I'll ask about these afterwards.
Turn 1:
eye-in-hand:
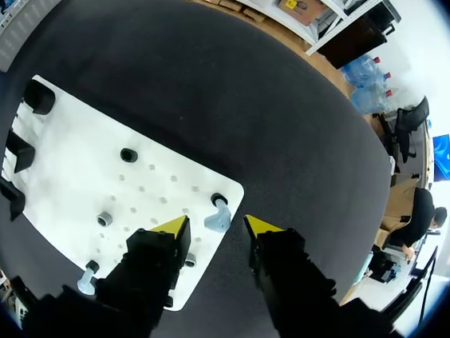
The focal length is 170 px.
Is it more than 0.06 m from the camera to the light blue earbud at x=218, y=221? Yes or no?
yes

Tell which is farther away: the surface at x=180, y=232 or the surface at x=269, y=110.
the surface at x=269, y=110

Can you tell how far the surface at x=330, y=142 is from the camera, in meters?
0.177 m

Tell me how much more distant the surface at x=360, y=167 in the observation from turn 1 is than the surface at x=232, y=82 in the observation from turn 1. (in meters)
0.051 m

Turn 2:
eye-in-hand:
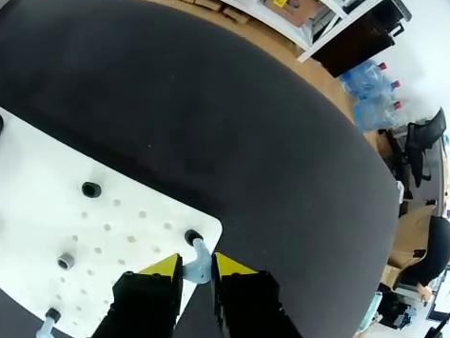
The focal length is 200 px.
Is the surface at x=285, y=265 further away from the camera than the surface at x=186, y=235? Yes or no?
yes

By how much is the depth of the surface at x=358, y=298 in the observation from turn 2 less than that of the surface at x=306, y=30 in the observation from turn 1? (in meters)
0.707 m

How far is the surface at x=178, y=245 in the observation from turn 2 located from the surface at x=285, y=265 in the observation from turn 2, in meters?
0.104 m

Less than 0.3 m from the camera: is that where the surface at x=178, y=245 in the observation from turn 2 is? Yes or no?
yes

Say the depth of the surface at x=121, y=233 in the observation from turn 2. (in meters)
0.122 m

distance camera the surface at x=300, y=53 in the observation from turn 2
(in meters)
1.327 m

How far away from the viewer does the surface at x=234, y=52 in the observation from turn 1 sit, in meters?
0.148 m

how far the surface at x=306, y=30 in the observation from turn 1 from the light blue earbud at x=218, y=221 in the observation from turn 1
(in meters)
1.598 m

